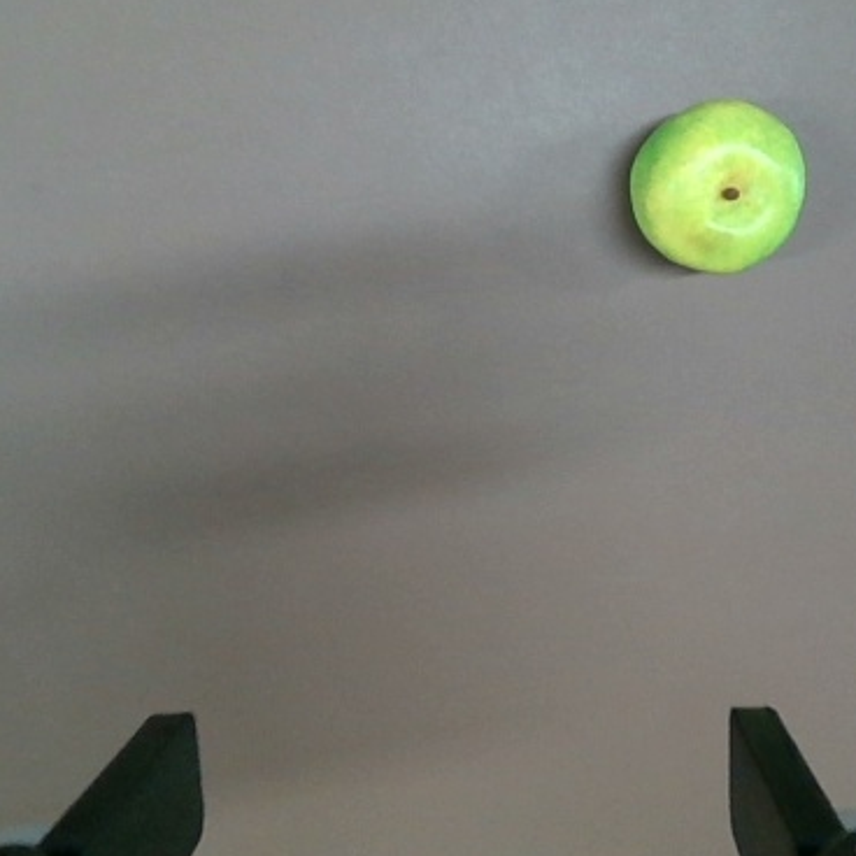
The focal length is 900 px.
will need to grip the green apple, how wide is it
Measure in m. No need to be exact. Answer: Roughly 0.08 meters
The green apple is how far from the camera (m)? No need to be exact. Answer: Roughly 0.41 meters
